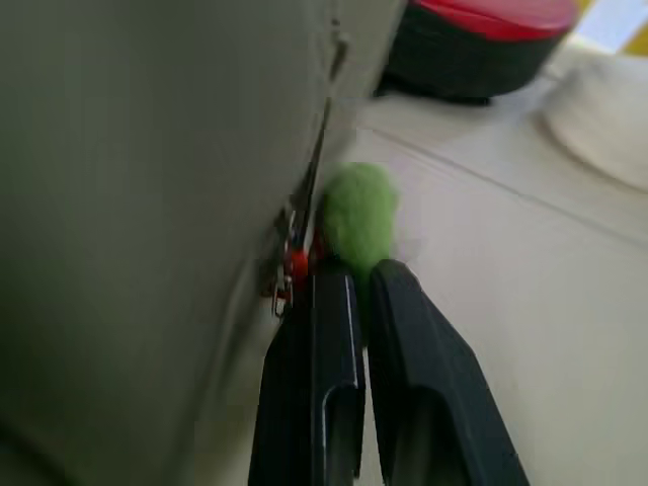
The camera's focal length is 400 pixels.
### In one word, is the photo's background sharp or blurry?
Blurry

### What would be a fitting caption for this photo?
A black gripper reaches for a fuzzy green object beside a grey surface.

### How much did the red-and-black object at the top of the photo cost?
The photo can't show its price.

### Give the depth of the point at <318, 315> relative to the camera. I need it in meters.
Approximately 0.070 m.

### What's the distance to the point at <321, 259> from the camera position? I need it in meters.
Approximately 0.088 m.

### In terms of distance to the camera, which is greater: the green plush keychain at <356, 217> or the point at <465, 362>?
The green plush keychain at <356, 217>.

